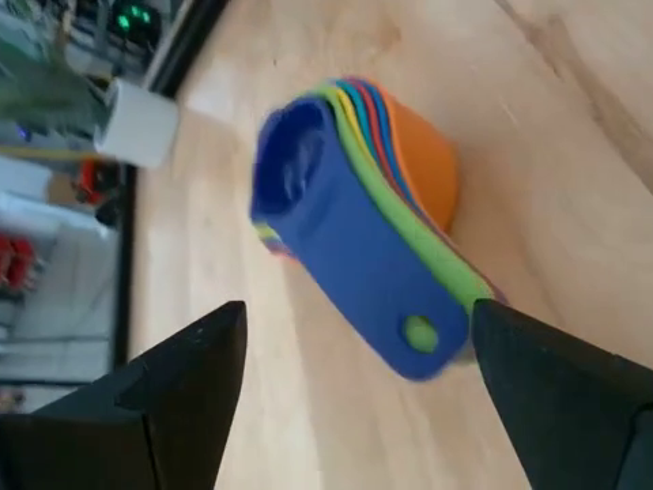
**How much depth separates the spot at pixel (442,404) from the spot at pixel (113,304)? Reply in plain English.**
The spot at pixel (113,304) sits 14.4 inches further back.

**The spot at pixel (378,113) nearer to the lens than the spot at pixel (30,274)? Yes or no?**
yes

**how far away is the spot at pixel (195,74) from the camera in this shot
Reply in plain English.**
Approximately 22.2 inches.

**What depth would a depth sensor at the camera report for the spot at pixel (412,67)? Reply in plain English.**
Close to 9.7 inches.

